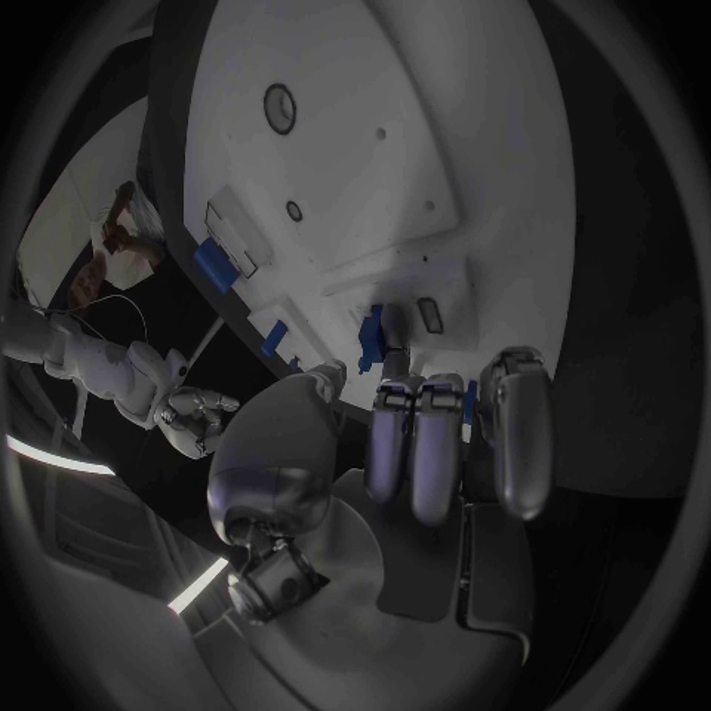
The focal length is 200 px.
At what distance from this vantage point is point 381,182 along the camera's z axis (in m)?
0.075

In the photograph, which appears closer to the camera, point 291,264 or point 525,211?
point 525,211

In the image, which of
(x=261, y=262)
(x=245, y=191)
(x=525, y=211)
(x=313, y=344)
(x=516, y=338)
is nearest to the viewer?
(x=525, y=211)

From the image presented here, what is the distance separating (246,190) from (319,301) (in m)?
0.103

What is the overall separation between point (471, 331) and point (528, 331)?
34 millimetres

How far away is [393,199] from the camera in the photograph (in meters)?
0.078

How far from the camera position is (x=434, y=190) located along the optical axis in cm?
6.7

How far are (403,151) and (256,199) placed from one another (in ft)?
0.402

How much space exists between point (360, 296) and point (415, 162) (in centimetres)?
8.3

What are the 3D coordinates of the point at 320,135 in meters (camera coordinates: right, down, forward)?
(-0.017, -0.080, 0.070)

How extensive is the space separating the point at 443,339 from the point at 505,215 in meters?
0.072

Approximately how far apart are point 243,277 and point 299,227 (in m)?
0.172

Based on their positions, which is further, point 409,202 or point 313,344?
point 313,344

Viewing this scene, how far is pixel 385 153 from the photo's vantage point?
0.065m

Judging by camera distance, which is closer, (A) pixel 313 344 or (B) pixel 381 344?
(B) pixel 381 344

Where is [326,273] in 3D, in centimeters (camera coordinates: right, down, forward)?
(-2.5, -5.3, 15.3)

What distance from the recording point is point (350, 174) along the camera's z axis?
0.257 ft

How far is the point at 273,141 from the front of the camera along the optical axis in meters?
0.080

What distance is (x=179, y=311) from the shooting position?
98.8 centimetres

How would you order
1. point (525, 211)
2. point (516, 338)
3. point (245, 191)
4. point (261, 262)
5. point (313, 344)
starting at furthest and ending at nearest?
point (313, 344), point (261, 262), point (245, 191), point (516, 338), point (525, 211)

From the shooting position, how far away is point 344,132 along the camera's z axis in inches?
2.56

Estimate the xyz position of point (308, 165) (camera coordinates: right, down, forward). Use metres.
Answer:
(-0.025, -0.078, 0.083)

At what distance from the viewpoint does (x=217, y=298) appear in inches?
18.27
